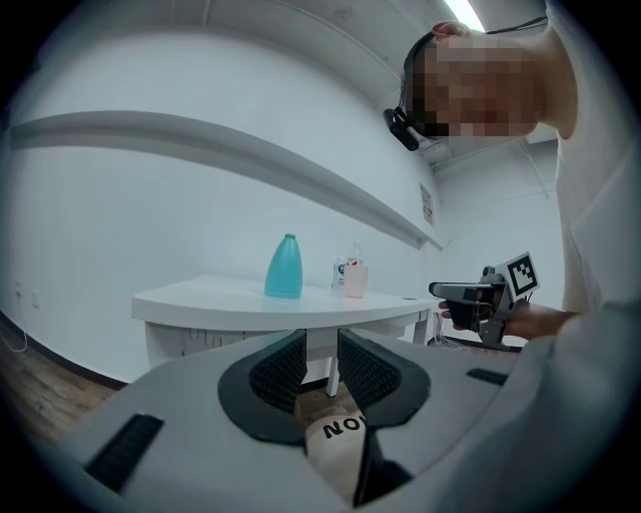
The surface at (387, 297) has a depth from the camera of 0.591 m.
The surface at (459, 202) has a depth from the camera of 2.129 m.
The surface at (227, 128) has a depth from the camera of 0.585 m.
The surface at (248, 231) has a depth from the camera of 0.781 m.
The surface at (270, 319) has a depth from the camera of 0.180 m.
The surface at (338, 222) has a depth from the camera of 1.137 m.
